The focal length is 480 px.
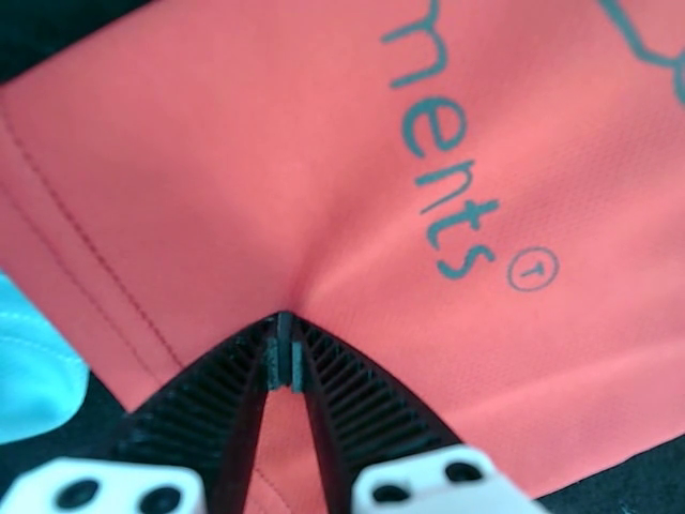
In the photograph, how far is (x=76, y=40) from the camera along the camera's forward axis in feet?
0.39

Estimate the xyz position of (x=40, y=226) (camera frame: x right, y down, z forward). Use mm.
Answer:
(-78, -9, 125)

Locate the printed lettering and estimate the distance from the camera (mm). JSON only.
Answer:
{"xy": [469, 215], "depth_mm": 139}

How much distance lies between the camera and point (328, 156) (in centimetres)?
12.4

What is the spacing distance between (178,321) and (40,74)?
7.1 centimetres

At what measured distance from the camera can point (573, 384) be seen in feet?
0.52

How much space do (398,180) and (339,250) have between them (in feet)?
0.08

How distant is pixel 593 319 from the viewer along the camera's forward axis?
0.15 metres

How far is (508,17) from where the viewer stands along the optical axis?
4.60 inches

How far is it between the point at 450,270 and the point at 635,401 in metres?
0.08

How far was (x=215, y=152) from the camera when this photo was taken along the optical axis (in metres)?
0.12

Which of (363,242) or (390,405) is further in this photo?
(363,242)

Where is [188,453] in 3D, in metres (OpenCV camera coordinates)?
(-0.027, 0.034, 0.086)

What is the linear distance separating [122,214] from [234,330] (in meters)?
0.04

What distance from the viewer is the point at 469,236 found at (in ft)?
0.46

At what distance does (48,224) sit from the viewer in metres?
0.12
